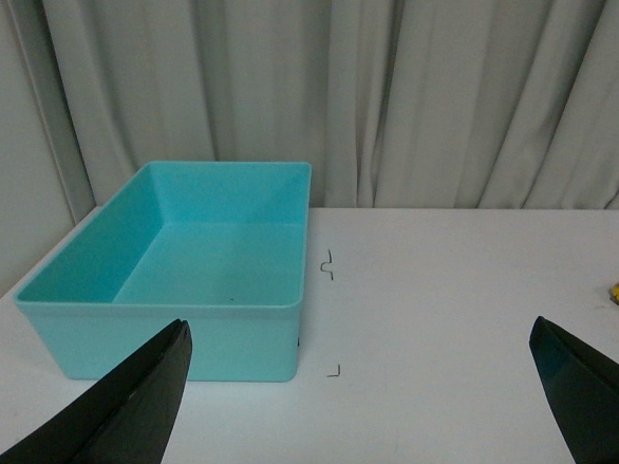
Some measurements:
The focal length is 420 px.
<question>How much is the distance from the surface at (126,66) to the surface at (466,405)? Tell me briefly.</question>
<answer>I'd say 22.6 inches.</answer>
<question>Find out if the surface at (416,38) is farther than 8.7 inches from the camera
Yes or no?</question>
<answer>yes</answer>
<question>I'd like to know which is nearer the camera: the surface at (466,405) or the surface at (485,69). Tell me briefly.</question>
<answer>The nearer one is the surface at (466,405).</answer>
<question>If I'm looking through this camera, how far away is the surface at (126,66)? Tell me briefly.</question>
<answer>The camera is 22.2 inches from the surface at (126,66).</answer>
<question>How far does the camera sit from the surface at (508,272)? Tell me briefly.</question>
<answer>The surface at (508,272) sits about 22.3 inches away.</answer>
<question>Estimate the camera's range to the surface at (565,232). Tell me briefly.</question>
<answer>26.1 inches from the camera.</answer>
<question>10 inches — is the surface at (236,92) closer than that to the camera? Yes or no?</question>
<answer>no</answer>
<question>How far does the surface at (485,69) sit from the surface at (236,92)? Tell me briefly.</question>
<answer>It comes to 13.4 inches.</answer>
